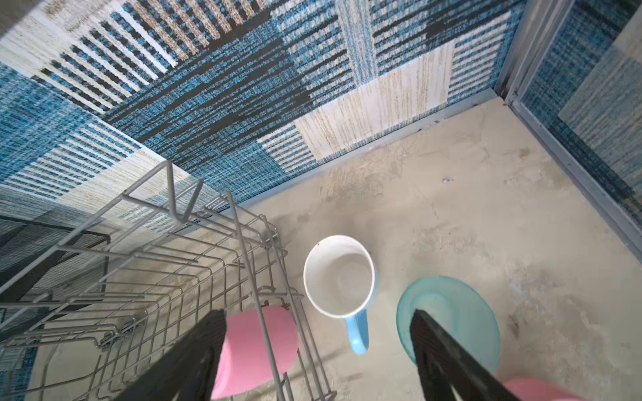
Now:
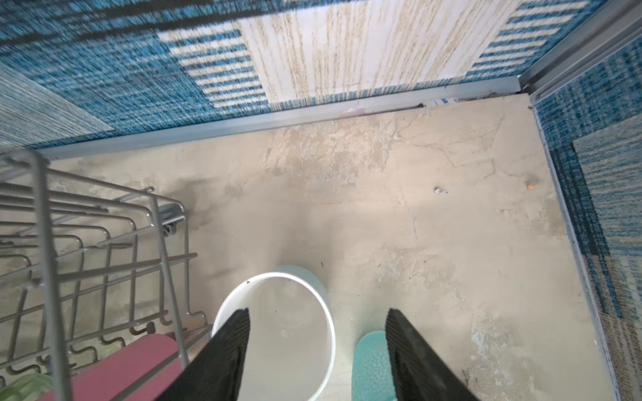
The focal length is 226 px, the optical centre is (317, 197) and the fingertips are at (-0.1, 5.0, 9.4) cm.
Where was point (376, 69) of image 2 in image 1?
[379, 119]
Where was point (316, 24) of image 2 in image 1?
[333, 108]
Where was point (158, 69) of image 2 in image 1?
[256, 158]
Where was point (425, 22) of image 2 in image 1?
[397, 84]
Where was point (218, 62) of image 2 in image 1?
[285, 144]
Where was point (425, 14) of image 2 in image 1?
[394, 81]
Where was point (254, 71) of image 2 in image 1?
[305, 143]
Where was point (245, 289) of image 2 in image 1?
[317, 255]
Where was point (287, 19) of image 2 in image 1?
[317, 111]
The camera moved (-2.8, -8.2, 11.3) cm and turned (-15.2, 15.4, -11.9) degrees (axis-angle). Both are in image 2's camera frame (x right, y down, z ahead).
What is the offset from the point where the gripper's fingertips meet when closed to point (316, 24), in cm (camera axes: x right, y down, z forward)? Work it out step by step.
In image 1: (333, 108)
Lens distortion: small, but non-square pixels can throw off triangulation
Estimated depth ≈ 20.3 cm
Right of the camera ≈ -0.1 cm
Down from the camera ≈ -14.7 cm
Offset = (right, down, depth) − fingertips = (-0.1, -14.7, 20.3) − (-0.1, 5.0, 9.4) = (0.0, -19.7, 10.9) cm
Between the fingers? no
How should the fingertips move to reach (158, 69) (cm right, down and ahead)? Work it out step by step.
In image 1: (256, 158)
Lens distortion: small
Without the rotation = (256, 158) rotated by (15.2, -15.4, 11.9) degrees = (193, 60)
Disparity in x = 193 − 158 = 35 px
Pixels from centre = 193 − 317 = -124 px
Depth = (focal length × move right − pixels from centre × move ahead) ÷ disparity = (226 × (-2.8) − (-124) × 11.3) ÷ 35 = (-632.8 − (-1401.2)) ÷ 35 = 768.4 ÷ 35 = 22.0 cm
Right of the camera ≈ -15.6 cm
Down from the camera ≈ -11.8 cm
Offset = (right, down, depth) − fingertips = (-15.6, -11.8, 22.0) − (-0.1, 5.0, 9.4) = (-15.5, -16.8, 12.6) cm
Between the fingers? no
